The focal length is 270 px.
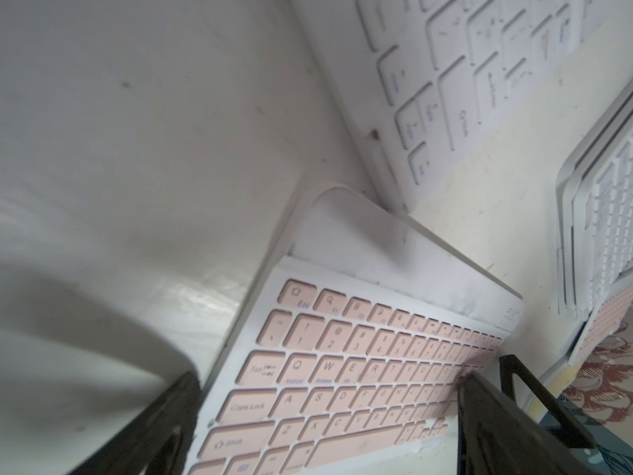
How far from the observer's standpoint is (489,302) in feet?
0.62

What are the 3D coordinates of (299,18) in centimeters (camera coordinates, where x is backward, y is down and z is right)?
(-6.5, -5.1, -0.4)

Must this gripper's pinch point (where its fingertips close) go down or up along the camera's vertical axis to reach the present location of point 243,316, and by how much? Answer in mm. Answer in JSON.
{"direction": "up", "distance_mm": 24}

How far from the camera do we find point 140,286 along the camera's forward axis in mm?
74

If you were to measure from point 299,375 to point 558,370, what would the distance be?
0.53m

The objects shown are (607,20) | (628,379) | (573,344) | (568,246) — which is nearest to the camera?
(607,20)

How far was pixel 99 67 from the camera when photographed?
54 millimetres

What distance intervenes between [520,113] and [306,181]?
0.380ft

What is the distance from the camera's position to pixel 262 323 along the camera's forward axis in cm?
9.7

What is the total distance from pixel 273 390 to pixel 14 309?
0.279ft

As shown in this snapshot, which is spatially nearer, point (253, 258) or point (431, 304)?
point (253, 258)

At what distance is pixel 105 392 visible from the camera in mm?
82

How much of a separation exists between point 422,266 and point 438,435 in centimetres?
20.8

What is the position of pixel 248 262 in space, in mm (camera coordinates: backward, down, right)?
(-86, 7, -21)

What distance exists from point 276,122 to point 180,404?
8.5 cm

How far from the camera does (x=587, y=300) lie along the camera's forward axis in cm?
28.0

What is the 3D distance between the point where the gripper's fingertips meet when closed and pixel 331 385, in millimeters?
42

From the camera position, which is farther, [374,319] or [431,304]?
[431,304]

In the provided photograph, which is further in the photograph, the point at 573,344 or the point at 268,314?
the point at 573,344

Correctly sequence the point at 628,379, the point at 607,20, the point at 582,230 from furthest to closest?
the point at 628,379
the point at 582,230
the point at 607,20

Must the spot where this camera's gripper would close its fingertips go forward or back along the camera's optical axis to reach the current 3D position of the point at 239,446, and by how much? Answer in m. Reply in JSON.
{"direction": "forward", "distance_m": 0.022}

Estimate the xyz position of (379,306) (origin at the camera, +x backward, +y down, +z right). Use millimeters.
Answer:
(-127, 31, 30)

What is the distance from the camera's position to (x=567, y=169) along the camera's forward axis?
0.548ft

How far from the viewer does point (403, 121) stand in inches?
3.55

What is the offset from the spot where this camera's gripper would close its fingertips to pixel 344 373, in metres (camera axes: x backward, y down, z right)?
(-0.038, 0.015, 0.010)

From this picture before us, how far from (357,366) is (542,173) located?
0.15 meters

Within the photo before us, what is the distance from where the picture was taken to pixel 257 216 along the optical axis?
0.08m
